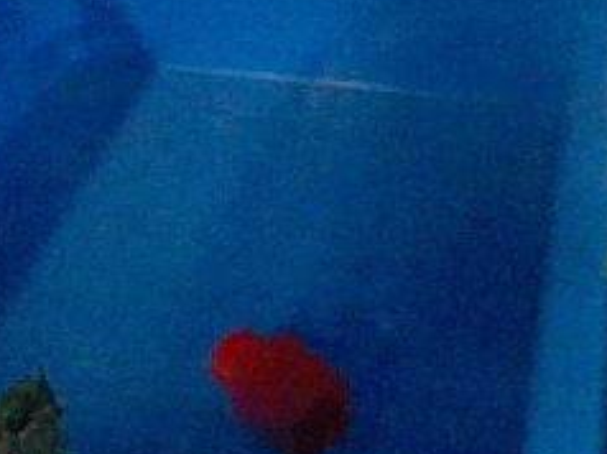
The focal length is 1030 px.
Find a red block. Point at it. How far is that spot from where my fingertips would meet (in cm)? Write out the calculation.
Where the fingertips would meet: pixel (483, 419), depth ≈ 10.1 cm
Red block: pixel (279, 388), depth ≈ 39.2 cm
Ahead = object depth − fingertip depth = 39.2 − 10.1 = 29.1 cm
Right of the fingertips ≈ -5.2 cm
Down from the fingertips ≈ 5.4 cm
Straight-line distance = √(ahead² + right² + down²) = √(29.1² + (-5.2)² + 5.4²) = 30.1 cm
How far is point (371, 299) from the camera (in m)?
0.471
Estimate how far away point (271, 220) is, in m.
0.514
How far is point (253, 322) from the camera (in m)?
0.464
